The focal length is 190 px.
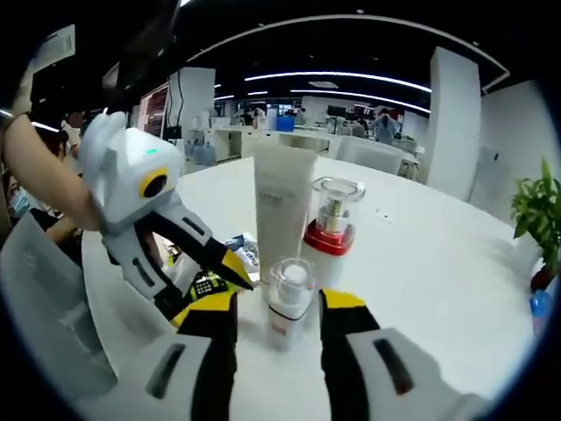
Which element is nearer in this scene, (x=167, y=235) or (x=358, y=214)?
(x=167, y=235)

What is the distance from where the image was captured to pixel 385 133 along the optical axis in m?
3.239

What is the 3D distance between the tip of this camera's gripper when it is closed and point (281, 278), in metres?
0.016

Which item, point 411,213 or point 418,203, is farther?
point 418,203

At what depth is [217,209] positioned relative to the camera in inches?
17.24

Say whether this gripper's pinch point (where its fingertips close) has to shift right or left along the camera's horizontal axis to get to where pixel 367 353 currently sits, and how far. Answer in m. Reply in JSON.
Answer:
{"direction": "right", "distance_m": 0.017}

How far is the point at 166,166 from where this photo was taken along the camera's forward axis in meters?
0.112

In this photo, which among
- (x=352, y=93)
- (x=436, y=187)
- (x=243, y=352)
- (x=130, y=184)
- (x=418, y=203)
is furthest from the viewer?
(x=352, y=93)

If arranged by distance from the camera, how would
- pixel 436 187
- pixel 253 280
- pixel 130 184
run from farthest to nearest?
pixel 436 187, pixel 253 280, pixel 130 184

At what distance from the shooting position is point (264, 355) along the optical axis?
0.501 ft

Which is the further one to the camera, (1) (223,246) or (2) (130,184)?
(1) (223,246)

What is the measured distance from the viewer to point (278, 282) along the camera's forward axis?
121 millimetres

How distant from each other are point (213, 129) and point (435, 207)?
12.603ft

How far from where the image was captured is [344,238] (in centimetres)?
13.4

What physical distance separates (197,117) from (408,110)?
5622 mm

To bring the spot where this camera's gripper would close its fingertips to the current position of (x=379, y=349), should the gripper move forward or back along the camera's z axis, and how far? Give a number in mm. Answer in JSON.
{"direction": "back", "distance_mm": 87}

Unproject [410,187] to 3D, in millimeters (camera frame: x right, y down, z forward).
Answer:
(629, -109, 709)

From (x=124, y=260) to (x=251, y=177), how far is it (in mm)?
577

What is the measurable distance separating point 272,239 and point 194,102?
5.049 m

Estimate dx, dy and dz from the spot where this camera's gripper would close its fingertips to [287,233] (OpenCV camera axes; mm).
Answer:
(-3, -34, 38)

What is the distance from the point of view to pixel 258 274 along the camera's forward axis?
261 mm

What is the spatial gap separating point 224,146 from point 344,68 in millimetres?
3535

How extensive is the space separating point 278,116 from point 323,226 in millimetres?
3225

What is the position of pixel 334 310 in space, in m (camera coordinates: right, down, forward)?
(0.026, 0.047, 0.075)

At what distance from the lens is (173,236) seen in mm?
155

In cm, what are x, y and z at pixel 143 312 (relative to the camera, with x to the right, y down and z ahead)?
(-18.4, 13.9, 17.1)

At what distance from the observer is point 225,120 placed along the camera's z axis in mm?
3532
